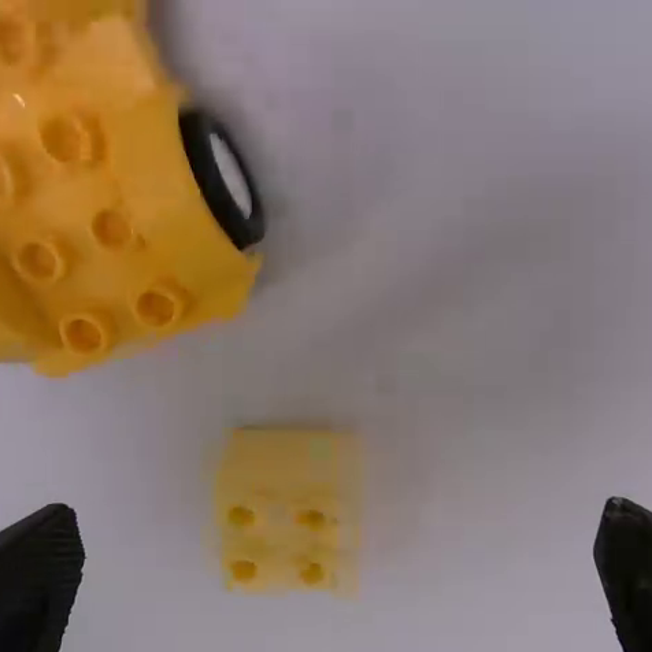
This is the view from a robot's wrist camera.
the small four-studded yellow block from gripper fingertips: 24 mm.
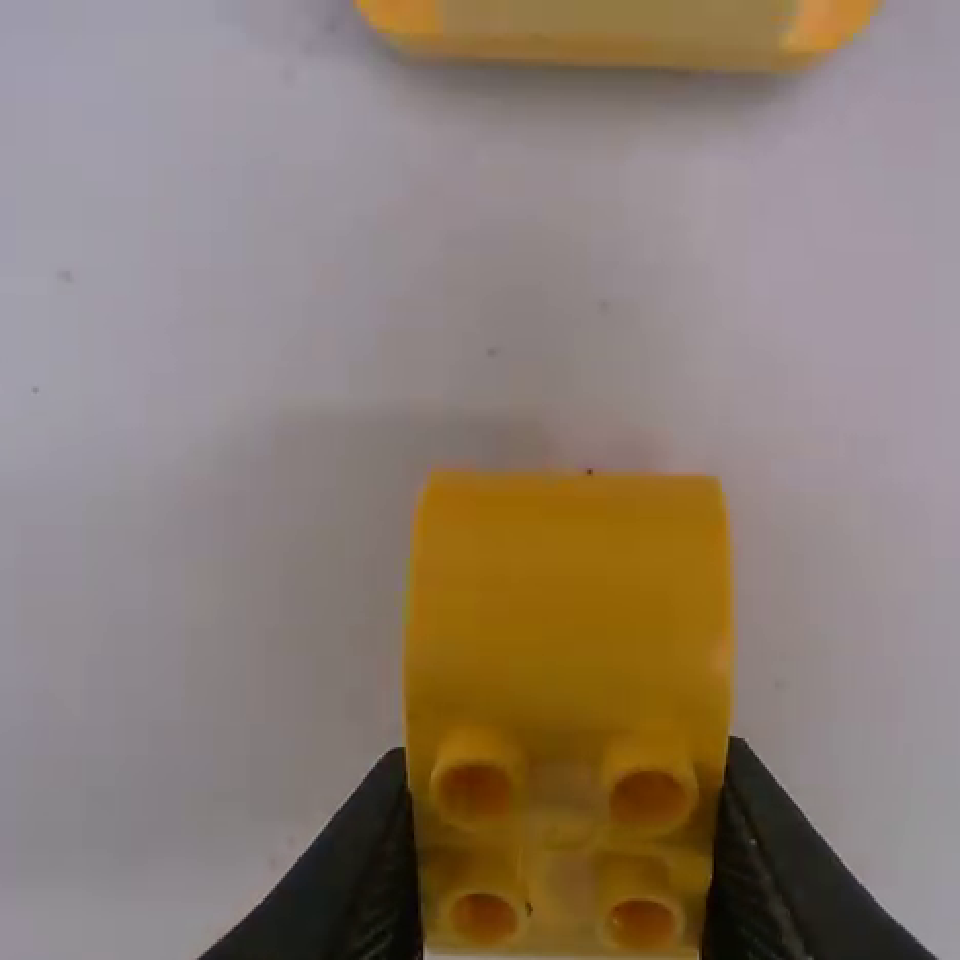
the yellow block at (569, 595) from gripper fingertips: 30 mm.
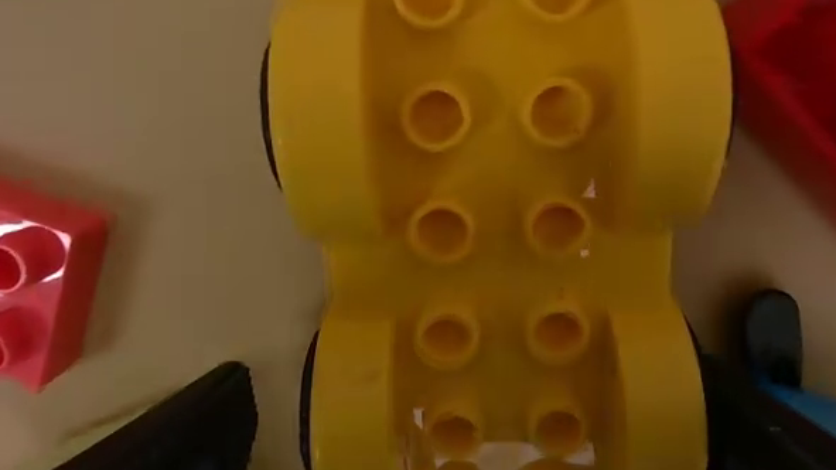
the smaller red block from gripper fingertips: 77 mm.
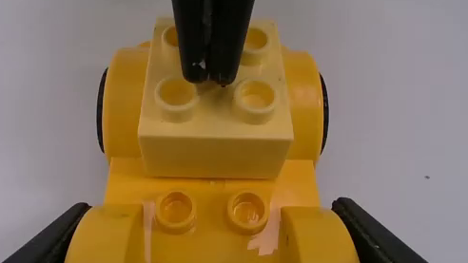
the pale brick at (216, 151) from gripper fingertips: 25 mm.
